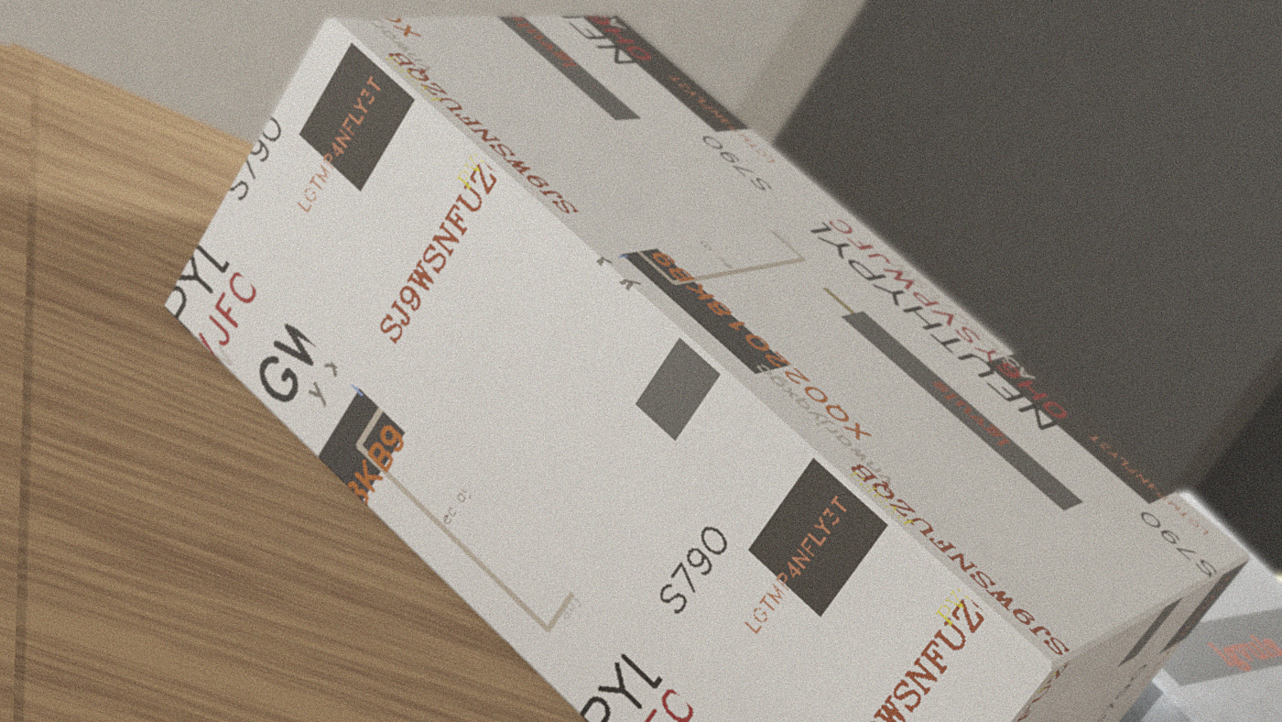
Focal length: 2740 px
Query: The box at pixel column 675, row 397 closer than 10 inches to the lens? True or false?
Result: false
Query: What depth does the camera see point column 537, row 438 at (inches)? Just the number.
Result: 17.3
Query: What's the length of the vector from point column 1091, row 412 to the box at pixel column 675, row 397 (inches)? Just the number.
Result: 75.7
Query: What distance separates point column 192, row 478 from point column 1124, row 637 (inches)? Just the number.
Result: 5.9
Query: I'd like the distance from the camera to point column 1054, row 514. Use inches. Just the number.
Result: 17.5
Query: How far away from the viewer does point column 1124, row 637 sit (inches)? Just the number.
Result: 16.9
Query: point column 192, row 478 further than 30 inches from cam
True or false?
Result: false
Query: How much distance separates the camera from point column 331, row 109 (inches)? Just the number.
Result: 17.8
